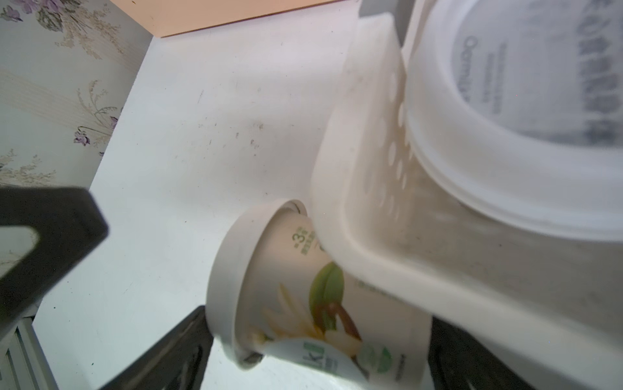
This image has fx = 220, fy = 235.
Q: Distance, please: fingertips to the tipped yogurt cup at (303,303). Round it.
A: approx. 1 in
